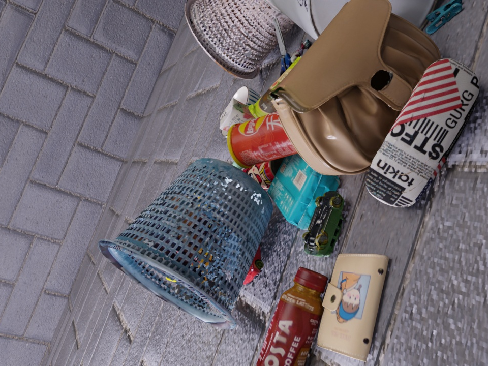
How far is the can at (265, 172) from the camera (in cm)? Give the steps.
Edge pixels: (282, 158), (260, 185)
Real span across the view: about 6.2 cm
Span in the image = sqrt((282 - 260)^2 + (185 - 158)^2) = 35 px
Focal length: about 470 px
Distance = focal length * real span / span in the image = 470 * 6.2 / 35 = 83.3 cm
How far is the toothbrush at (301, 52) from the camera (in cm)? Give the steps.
Edge pixels: (310, 40), (291, 60)
Real span across the view: about 5.2 cm
Span in the image = sqrt((310 - 291)^2 + (60 - 40)^2) = 28 px
Distance = focal length * real span / span in the image = 470 * 5.2 / 28 = 87.3 cm
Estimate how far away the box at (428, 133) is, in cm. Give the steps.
Edge pixels: (464, 65), (384, 203)
Real span across the view: about 17.5 cm
Span in the image = sqrt((464 - 384)^2 + (203 - 65)^2) = 160 px
Distance = focal length * real span / span in the image = 470 * 17.5 / 160 = 51.4 cm
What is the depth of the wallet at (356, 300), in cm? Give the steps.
Edge pixels: (362, 253), (340, 354)
Real span across the view: about 11.9 cm
Span in the image = sqrt((362 - 340)^2 + (354 - 253)^2) = 103 px
Distance = focal length * real span / span in the image = 470 * 11.9 / 103 = 54.3 cm
